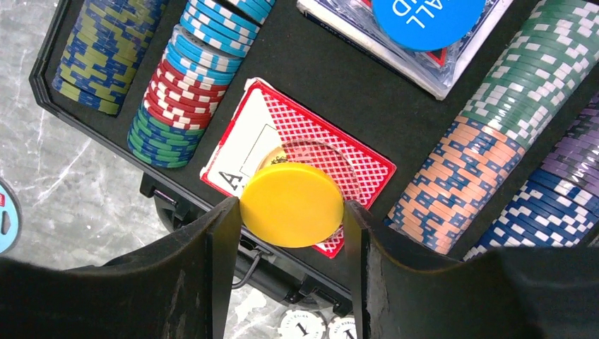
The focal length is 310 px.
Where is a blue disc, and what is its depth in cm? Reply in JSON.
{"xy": [425, 25], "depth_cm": 13.6}
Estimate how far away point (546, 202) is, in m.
0.156
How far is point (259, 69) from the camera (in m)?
0.168
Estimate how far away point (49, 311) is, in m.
0.041
